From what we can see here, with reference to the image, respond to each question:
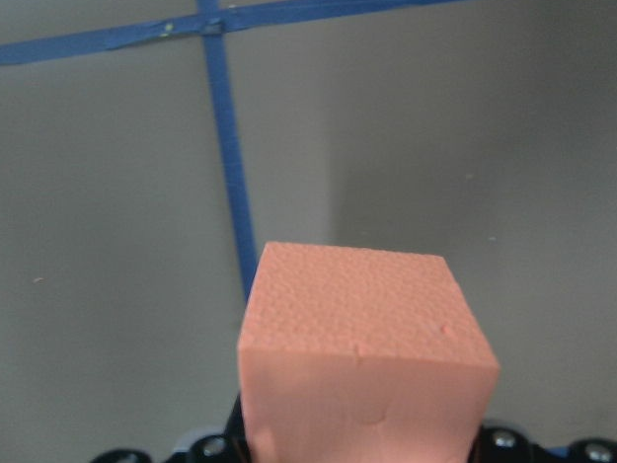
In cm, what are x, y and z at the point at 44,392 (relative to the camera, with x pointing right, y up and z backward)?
(-14.6, -8.9, -25.4)

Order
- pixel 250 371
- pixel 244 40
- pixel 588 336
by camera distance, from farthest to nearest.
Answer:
1. pixel 588 336
2. pixel 244 40
3. pixel 250 371

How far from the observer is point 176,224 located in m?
0.230

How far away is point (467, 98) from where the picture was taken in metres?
0.211

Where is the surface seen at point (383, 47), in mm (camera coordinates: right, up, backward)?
(34, 84, -208)

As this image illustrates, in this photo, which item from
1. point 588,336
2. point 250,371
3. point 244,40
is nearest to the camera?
point 250,371

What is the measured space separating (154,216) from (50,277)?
66 millimetres

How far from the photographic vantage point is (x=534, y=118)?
0.212m

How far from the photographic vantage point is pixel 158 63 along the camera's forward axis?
21.5 cm

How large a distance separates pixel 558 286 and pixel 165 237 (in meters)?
0.198

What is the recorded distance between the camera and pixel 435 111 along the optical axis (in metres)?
0.213

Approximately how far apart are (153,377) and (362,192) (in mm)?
150

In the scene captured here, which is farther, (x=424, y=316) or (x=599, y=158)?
(x=599, y=158)

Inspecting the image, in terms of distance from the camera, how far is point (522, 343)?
0.235 m

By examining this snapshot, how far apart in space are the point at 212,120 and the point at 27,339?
15.7 centimetres

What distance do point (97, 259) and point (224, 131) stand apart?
9.4 centimetres

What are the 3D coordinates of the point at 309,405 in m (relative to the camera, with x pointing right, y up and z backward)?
(0.000, -0.039, -0.104)

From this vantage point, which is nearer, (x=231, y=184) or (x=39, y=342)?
(x=231, y=184)

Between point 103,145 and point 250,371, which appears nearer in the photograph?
point 250,371

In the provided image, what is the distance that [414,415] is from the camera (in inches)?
4.09

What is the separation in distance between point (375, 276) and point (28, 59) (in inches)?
7.85

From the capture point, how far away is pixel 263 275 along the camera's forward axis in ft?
0.423

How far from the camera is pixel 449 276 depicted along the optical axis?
0.132 m
